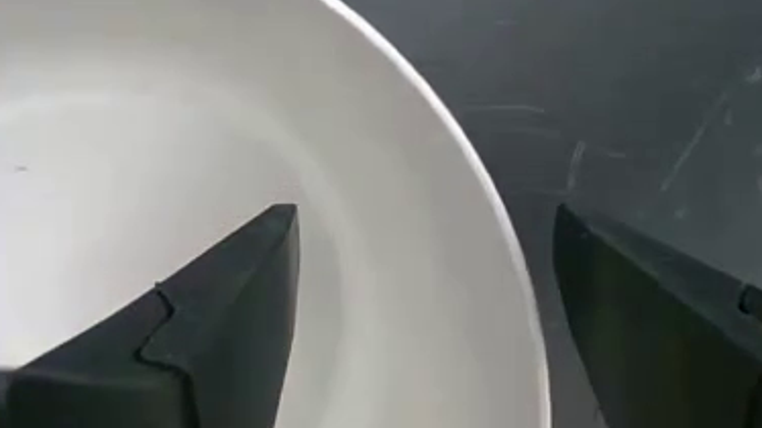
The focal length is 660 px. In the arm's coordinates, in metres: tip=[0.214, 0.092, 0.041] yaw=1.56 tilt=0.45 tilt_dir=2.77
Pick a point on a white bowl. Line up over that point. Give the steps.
White bowl: pixel (19, 157)
Spot straight below the gripper: (407, 228)
Offset right in the image ≈ -0.080 m
Offset up in the image ≈ 0.013 m
Image right, in the arm's axes = (cos(yaw), sin(yaw)) = (cos(1.56), sin(1.56)) = (0.011, 1.000)
Image up, in the arm's axes = (-sin(yaw), cos(yaw)) = (-1.000, 0.011)
Move = offset right × image right + offset up × image up = -0.080 × (0.011, 1.000) + 0.013 × (-1.000, 0.011) = (-0.014, -0.080) m
Goal = tip + move = (0.214, 0.092) + (-0.014, -0.080) = (0.200, 0.012) m
Distance to move = √((-0.014)² + (-0.080)²) = 0.081 m
Lined up already (within 0.02 m)? 0.081 ≥ 0.02, so no
